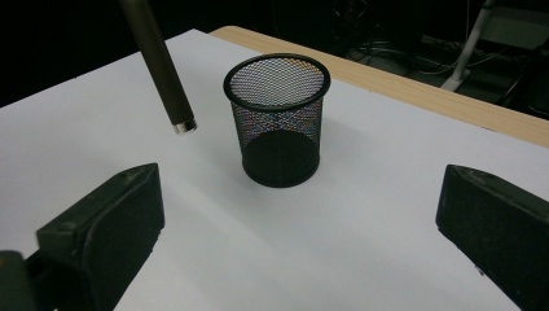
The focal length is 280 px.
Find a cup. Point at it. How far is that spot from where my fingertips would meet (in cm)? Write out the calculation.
Where the fingertips would meet: at (296, 171), depth ~ 11.2 cm
Cup: at (277, 121), depth ~ 21.9 cm
Ahead = object depth - fingertip depth = 21.9 - 11.2 = 10.7 cm
Right of the fingertips ~ -0.6 cm
Down from the fingertips ~ -3.3 cm
Straight-line distance = sqrt(ahead**2 + right**2 + down**2) = sqrt(10.7**2 + (-0.6)**2 + (-3.3)**2) = 11.2 cm
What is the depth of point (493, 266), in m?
0.07
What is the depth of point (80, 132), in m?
0.36
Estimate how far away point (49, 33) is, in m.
0.67
